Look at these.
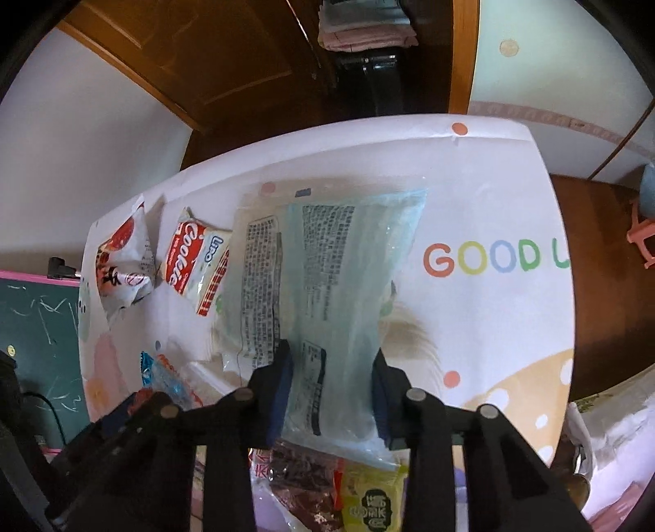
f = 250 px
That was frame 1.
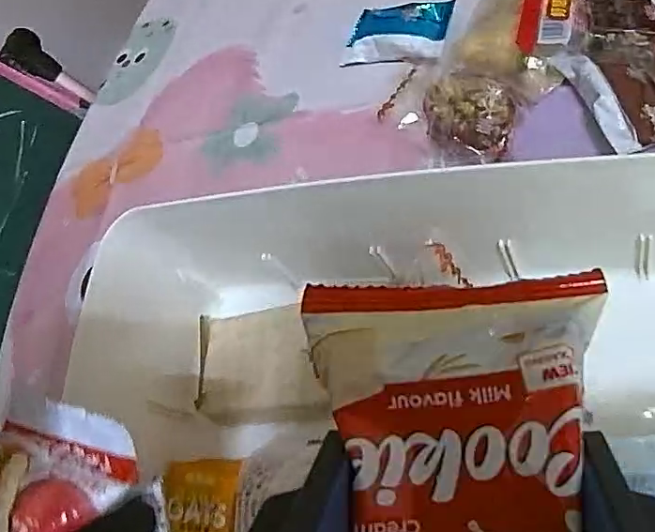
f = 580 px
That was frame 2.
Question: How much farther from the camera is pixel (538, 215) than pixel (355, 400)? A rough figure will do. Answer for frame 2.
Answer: 98 millimetres.

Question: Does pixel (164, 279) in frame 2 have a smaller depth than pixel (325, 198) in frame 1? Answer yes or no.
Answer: No.

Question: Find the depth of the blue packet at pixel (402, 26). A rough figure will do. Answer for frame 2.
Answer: 347 millimetres.

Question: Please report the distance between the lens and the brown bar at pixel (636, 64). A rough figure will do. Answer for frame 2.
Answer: 260 millimetres.

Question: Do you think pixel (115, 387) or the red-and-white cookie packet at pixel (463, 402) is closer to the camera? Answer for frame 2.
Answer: The red-and-white cookie packet at pixel (463, 402).

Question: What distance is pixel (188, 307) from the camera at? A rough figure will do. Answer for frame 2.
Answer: 316 millimetres.

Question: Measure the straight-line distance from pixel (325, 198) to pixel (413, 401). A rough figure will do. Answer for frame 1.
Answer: 136 millimetres.

